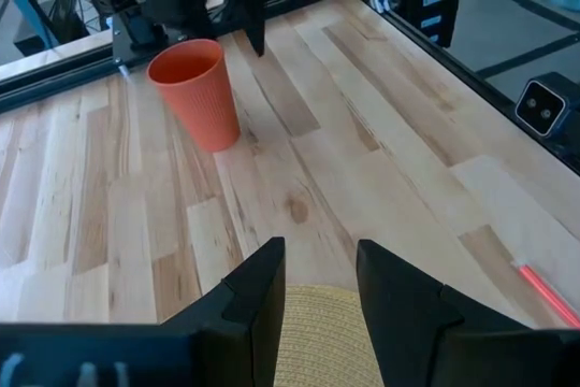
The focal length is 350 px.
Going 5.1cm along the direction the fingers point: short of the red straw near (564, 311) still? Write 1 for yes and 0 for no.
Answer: 1
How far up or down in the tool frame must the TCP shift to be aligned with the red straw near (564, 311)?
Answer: 4.5in down
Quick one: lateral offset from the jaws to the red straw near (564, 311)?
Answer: 7.6in right
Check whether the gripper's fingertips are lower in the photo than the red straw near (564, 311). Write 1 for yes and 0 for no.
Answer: 0
